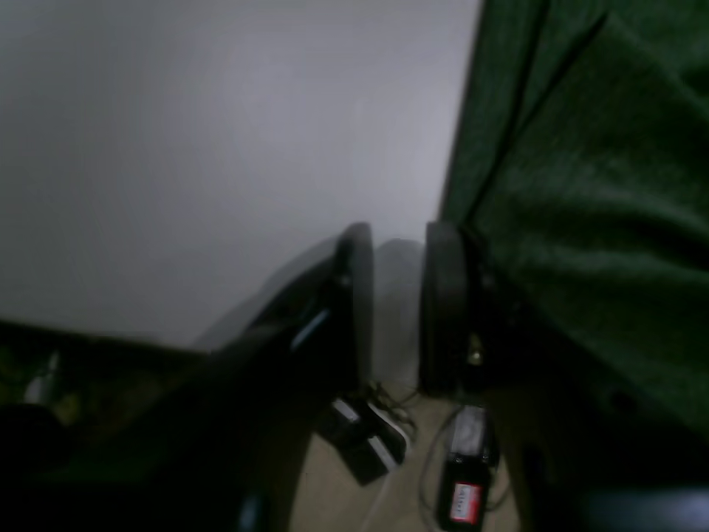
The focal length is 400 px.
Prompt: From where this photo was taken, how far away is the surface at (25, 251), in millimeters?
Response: 112 millimeters

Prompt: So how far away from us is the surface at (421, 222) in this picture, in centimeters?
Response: 11.1 centimeters

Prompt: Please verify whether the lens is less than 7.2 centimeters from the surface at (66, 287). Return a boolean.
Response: False

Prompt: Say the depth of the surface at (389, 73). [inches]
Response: 4.4 inches

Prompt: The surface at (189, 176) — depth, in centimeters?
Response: 11.2 centimeters

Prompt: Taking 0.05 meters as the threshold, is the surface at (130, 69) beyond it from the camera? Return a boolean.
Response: True

